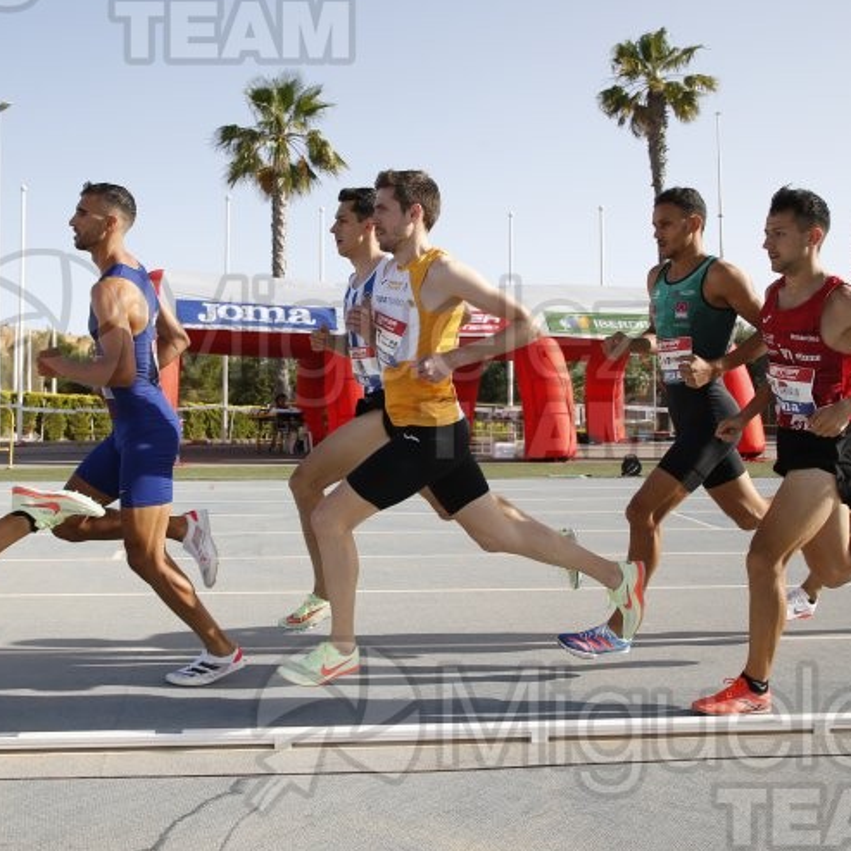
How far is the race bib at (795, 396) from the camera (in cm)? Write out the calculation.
Opposite edges: (793, 366), (793, 428)
Actual size ≈ 26.4 cm
Size in pixels = 428 - 366 = 62 px
Focal length ≈ 1100 px
Distance = focal length * actual size / size in pixels = 1100 * 26.4 / 62 = 468.4 cm
